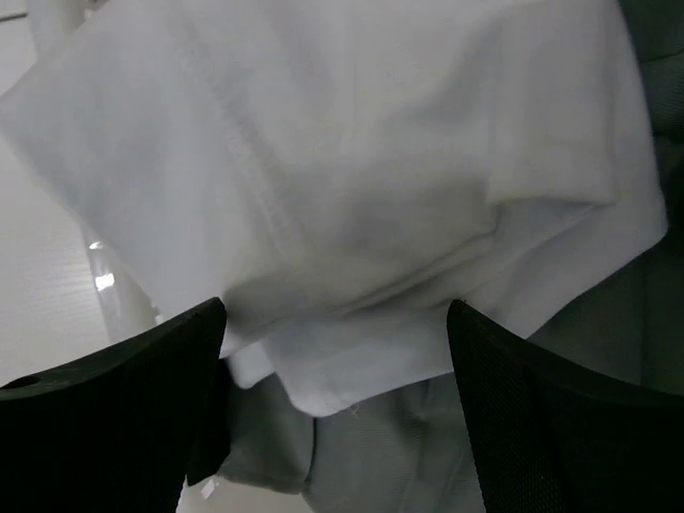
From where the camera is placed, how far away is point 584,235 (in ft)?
0.45

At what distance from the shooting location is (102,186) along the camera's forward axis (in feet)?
0.48

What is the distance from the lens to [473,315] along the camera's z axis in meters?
0.12

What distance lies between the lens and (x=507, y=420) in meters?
0.09

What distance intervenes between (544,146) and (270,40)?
8.8 centimetres

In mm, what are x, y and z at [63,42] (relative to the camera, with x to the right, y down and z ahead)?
(-101, -74, 145)

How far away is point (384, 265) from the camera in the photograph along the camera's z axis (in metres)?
0.14

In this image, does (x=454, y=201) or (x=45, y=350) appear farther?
(x=45, y=350)

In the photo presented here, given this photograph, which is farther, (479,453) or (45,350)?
(45,350)

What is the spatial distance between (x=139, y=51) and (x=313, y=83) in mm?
60

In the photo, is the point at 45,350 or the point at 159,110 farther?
the point at 45,350

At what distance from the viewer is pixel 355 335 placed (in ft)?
0.51

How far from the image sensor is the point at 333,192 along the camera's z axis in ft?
0.43

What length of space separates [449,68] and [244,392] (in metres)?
0.16

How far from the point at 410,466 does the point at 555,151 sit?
5.49 inches

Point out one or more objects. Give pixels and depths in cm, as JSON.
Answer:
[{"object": "clothing", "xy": [353, 160], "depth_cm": 12.8}, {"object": "grey garment", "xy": [375, 454], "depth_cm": 18.5}]

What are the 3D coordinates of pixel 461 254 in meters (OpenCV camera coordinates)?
(0.035, 0.000, 0.133)

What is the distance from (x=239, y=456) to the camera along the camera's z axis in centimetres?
18.6
